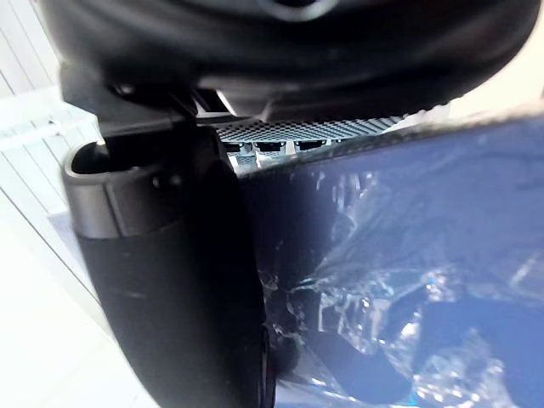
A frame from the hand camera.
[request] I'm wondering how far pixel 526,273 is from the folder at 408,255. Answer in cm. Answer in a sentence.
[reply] My estimate is 3.5 centimeters.
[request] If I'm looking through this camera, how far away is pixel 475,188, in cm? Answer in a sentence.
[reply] It's about 6.7 centimeters away.
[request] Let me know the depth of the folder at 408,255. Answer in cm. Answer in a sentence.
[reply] Its depth is about 7.6 centimeters.
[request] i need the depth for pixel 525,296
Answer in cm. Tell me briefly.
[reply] Maybe 7.8 centimeters.
